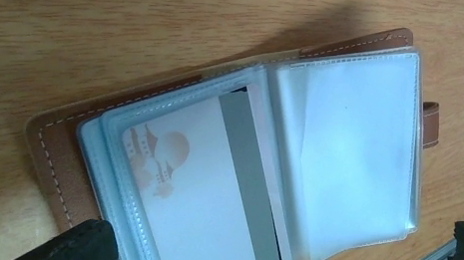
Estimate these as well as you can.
What about the brown cover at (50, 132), within 10 cm of the jaw tips? (Y/N)
Y.

